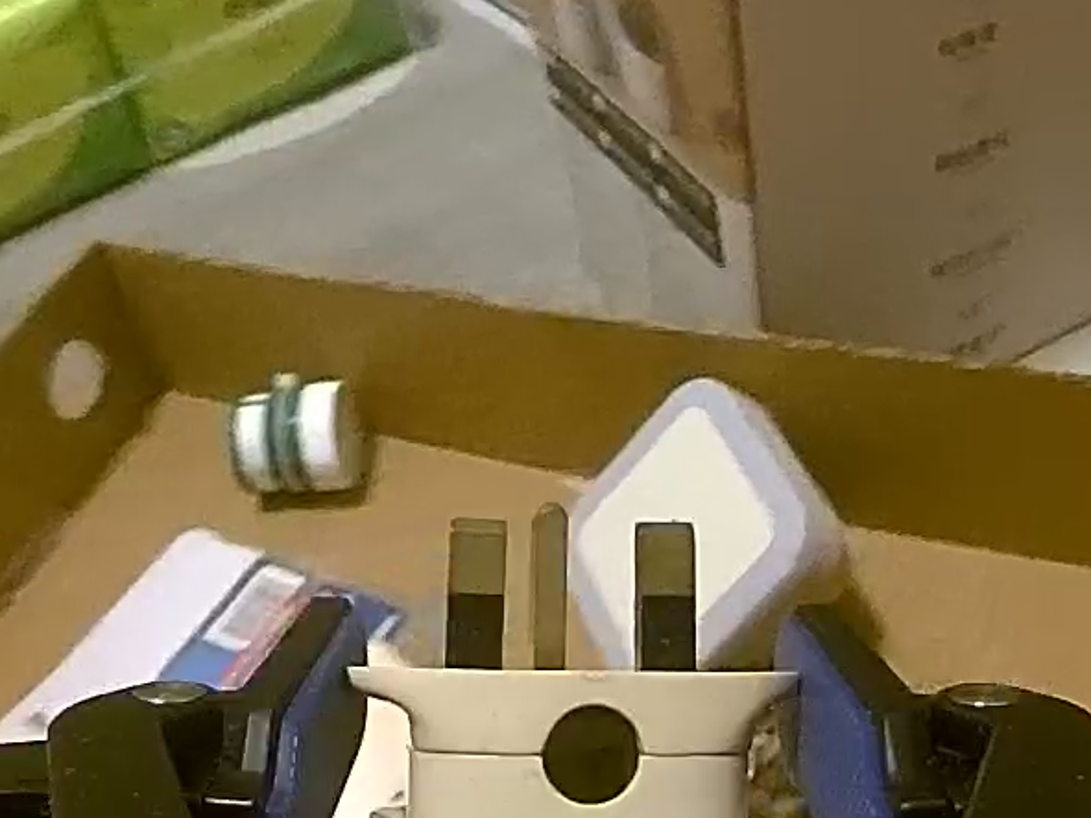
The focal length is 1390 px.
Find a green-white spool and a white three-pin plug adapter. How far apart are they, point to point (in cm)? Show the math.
Green-white spool: at (301, 440), depth ≈ 38.6 cm
White three-pin plug adapter: at (569, 754), depth ≈ 12.4 cm
Offset in the image plane ≈ 7.6 cm
Depth offset = 38.6 - 12.4 = 26.2 cm
Total distance = sqrt(offset in the image plane^2 + depth offset^2) = sqrt(7.6^2 + 26.2^2) = 27.3 cm
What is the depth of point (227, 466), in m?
0.419
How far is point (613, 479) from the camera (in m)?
0.341
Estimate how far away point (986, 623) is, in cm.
32.9
